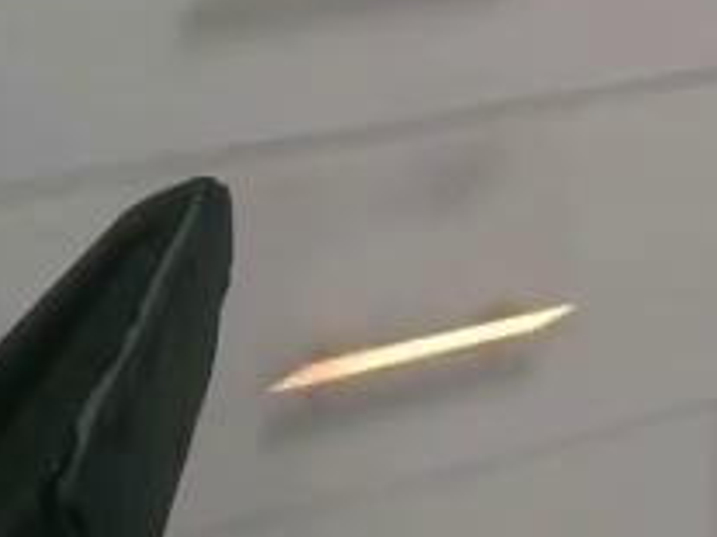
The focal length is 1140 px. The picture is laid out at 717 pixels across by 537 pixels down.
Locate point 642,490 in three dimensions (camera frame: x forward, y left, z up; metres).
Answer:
(0.740, -0.190, -0.149)

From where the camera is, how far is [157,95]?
52.3 centimetres

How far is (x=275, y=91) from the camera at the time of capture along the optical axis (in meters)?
0.534

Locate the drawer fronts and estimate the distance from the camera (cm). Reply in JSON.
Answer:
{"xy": [348, 74], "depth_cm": 53.7}

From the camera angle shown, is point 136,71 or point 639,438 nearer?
point 136,71

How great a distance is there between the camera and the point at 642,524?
76.0 cm

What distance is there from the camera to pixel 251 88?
0.531 meters

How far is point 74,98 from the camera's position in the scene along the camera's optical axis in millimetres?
517

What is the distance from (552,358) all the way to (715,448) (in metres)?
0.163

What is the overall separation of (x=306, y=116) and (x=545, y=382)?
23.0 cm

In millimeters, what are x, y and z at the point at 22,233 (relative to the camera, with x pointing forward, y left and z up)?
(546, 146, 16)

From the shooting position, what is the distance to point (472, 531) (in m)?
0.722

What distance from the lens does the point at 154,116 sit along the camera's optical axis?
52.9 centimetres

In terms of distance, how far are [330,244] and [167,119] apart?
0.342 ft

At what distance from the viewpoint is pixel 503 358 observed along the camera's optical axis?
65.0 centimetres

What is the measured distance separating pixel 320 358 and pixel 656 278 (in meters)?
0.198
